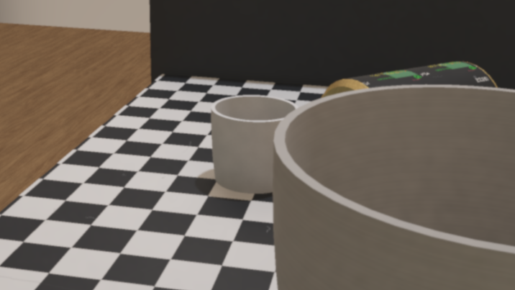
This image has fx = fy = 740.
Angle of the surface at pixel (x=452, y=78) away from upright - 65°
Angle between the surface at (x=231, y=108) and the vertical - 1°
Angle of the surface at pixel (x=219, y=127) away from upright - 1°
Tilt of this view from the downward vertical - 70°
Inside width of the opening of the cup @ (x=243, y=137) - 5.3 centimetres
